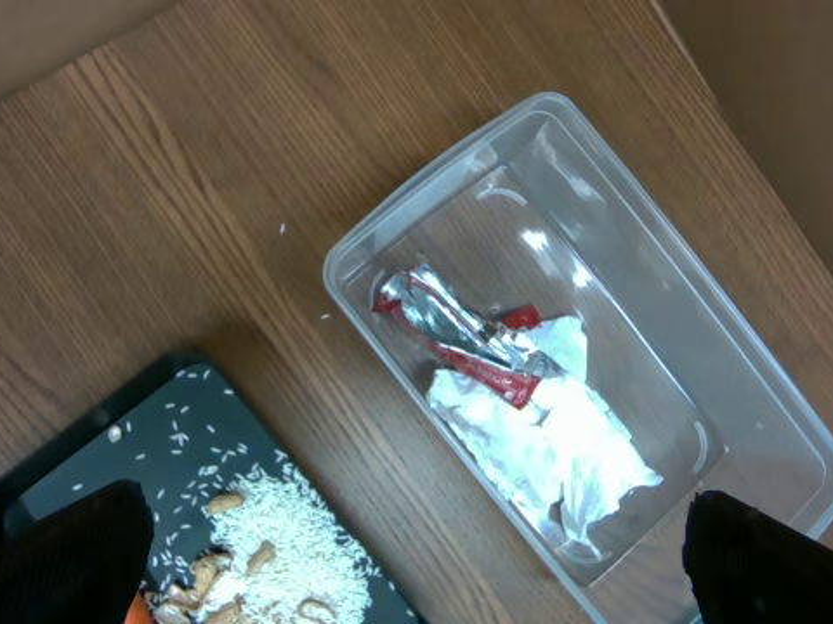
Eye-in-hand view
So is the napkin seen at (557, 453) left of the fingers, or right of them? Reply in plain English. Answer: Easy: right.
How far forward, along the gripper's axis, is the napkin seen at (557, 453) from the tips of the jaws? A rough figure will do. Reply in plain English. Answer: Close to 25 centimeters.
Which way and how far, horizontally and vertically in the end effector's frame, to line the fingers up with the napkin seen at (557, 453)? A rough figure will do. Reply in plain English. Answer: Go 10 centimeters right and 20 centimeters down.
